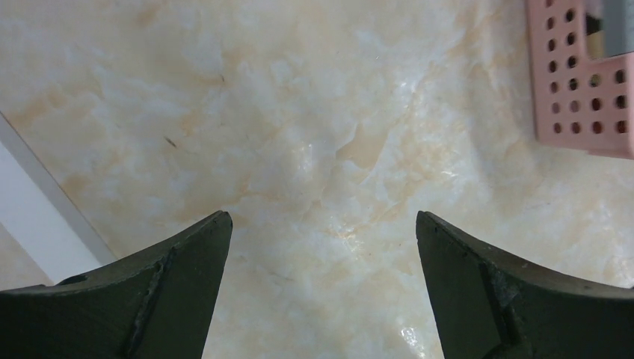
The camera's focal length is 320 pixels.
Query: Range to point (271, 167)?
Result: 23 cm
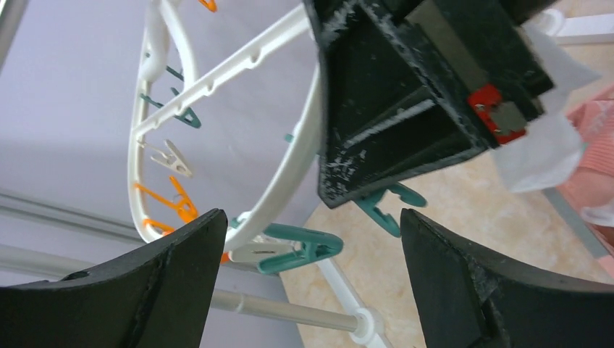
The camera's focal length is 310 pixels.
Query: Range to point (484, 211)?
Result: 45 cm
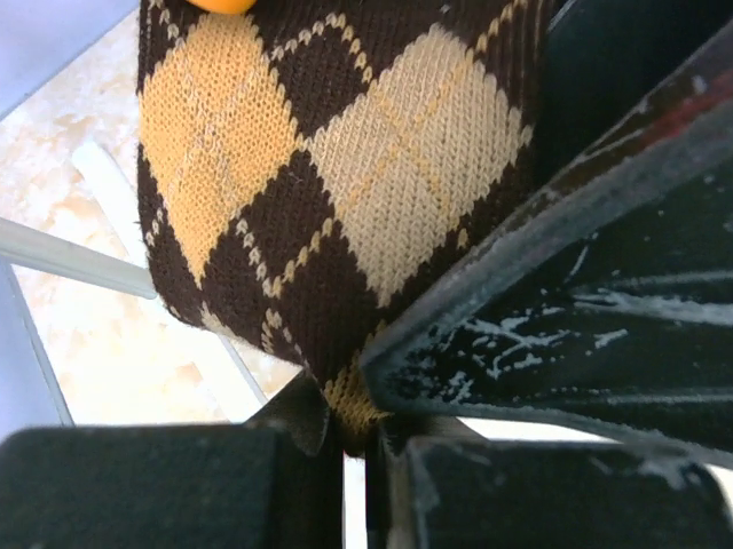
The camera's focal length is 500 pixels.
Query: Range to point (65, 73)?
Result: 54 cm
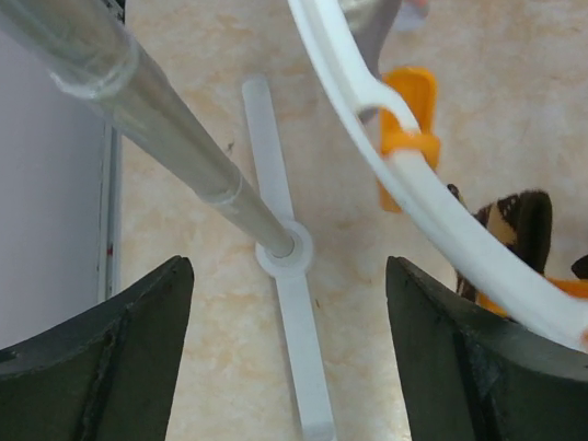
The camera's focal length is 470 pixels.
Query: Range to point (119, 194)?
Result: 53 cm
